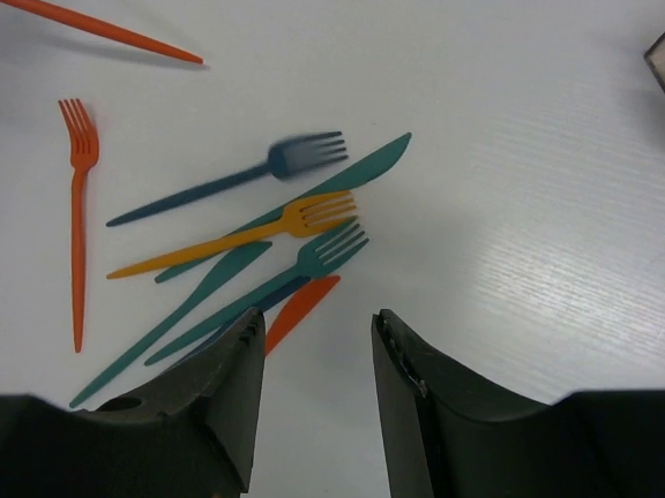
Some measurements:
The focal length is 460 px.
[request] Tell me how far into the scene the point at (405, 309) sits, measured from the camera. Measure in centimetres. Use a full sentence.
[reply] In this image, the depth of the point at (405, 309) is roughly 26.4 centimeters.
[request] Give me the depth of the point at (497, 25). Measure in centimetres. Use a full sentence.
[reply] By my estimate, the point at (497, 25) is 25.3 centimeters from the camera.
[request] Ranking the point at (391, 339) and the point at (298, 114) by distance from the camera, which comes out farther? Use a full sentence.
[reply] Depth comparison of the point at (391, 339) and the point at (298, 114): the farther is the point at (298, 114).
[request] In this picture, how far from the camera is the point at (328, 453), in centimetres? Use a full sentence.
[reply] From where the picture was taken, the point at (328, 453) is about 27.4 centimeters away.
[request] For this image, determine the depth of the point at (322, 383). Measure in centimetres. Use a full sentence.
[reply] Looking through the camera, the point at (322, 383) is about 27.5 centimeters away.
